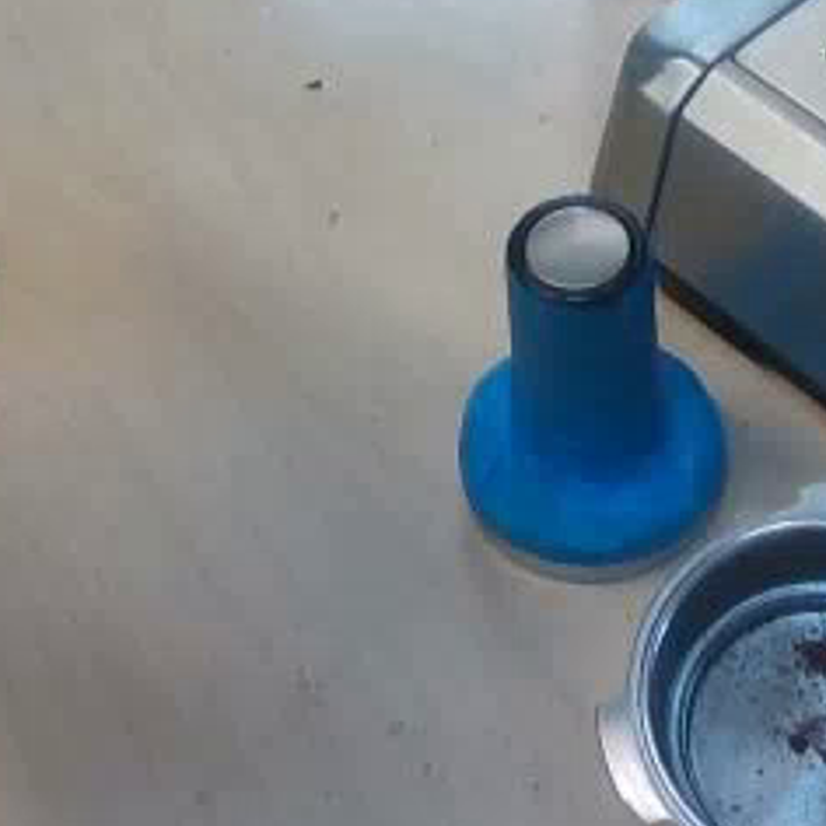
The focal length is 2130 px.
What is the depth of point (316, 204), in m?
0.46
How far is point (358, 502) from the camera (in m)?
0.41
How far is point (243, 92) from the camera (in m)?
0.49
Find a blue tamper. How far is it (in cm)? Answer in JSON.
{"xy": [589, 432], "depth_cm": 38.3}
